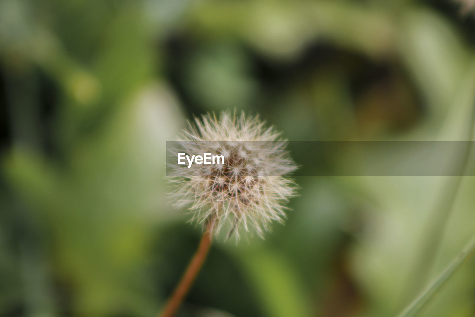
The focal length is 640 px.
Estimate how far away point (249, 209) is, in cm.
13.5
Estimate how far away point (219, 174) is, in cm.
13.9
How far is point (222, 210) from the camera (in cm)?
13.1
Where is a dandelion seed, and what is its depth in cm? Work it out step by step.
Location: (236, 177)
Edge pixels: (205, 115), (262, 235)
Apparent size = √((262 - 205)² + (235 - 115)²) = 133 px
Real size ≈ 2.9 cm
Depth = focal length · real size / apparent size = 640 · 2.9 / 133 = 14.0 cm
